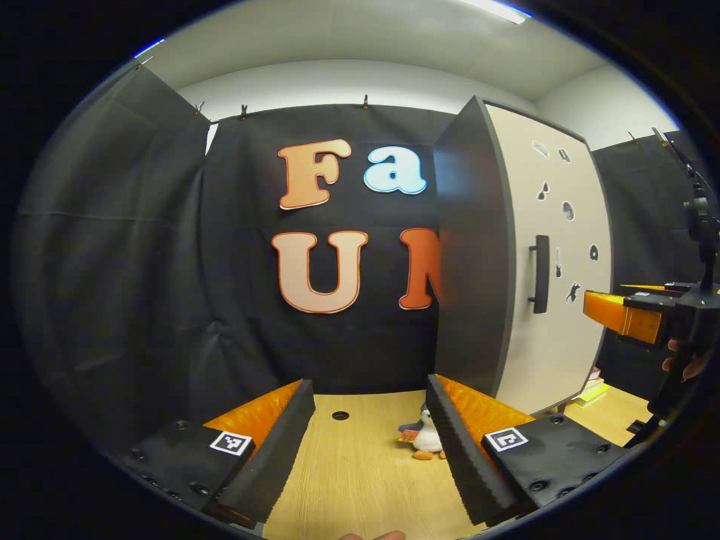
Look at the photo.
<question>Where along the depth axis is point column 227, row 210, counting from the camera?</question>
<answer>approximately 783 mm</answer>
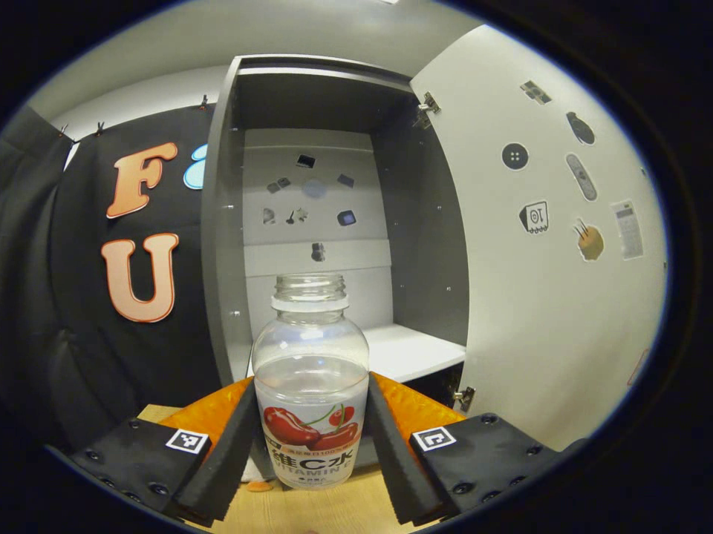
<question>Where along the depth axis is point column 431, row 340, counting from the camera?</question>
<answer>approximately 437 mm</answer>
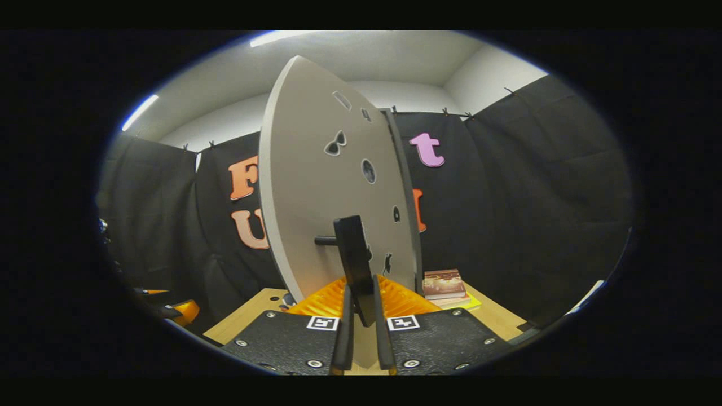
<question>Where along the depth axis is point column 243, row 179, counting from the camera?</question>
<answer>approximately 722 mm</answer>
